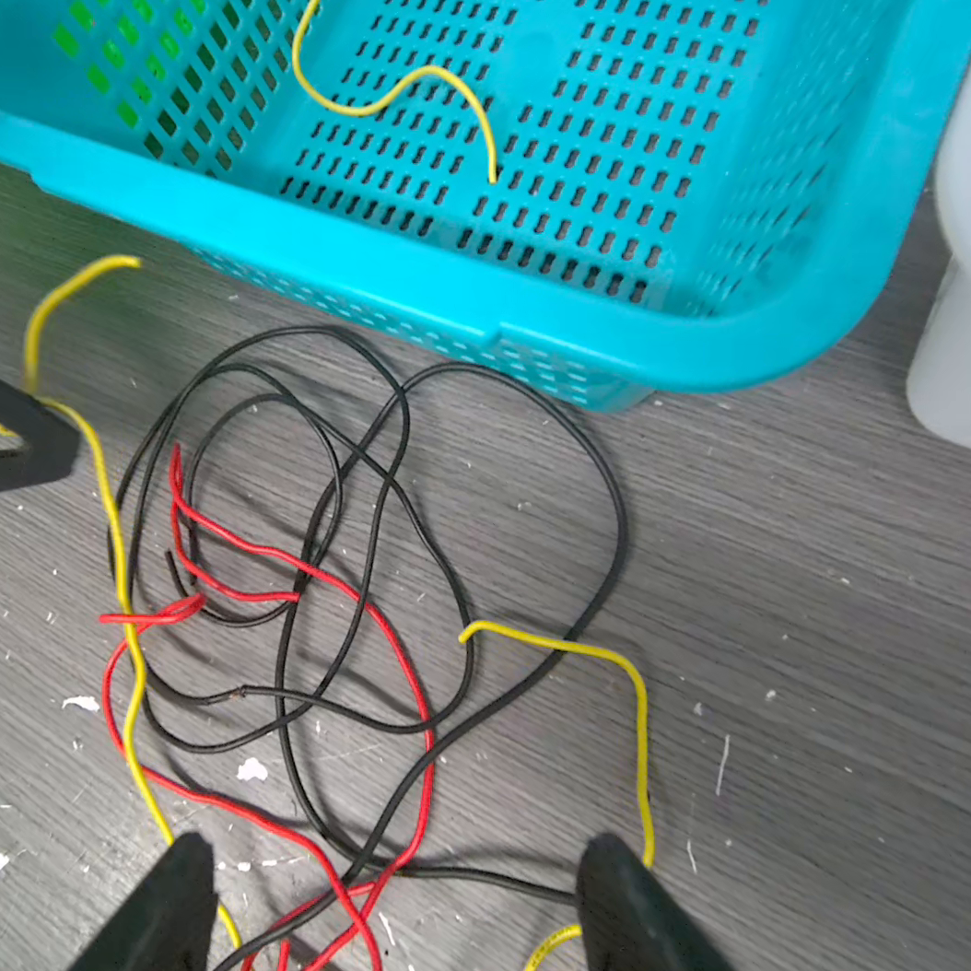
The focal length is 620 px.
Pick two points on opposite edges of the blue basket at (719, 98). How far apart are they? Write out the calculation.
Real span ≈ 20.0 cm
Opposite edges: (36, 180), (923, 180)
Apparent span = 923 − 36 = 887 px
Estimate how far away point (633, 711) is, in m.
0.19
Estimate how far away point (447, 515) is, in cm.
22.3
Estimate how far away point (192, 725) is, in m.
0.22
